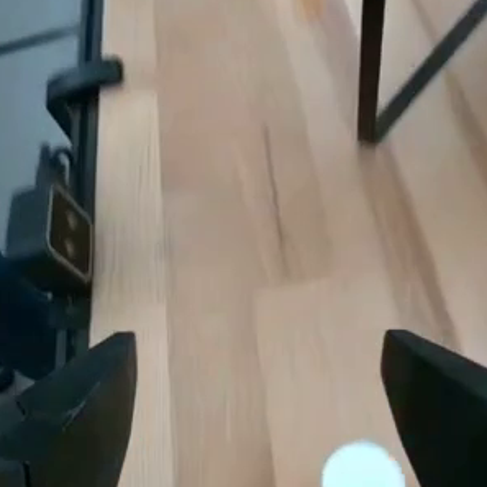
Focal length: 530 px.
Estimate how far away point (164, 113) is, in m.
0.358
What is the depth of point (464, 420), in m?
0.077
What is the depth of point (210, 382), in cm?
26.2
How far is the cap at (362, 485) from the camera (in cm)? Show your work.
True size ~ 2.6 cm
Edges: (322, 485), (405, 485)
Size in the image = 405 - 322 = 83 px
Depth = focal length * true size / size in the image = 530 * 2.6 / 83 = 16.6 cm
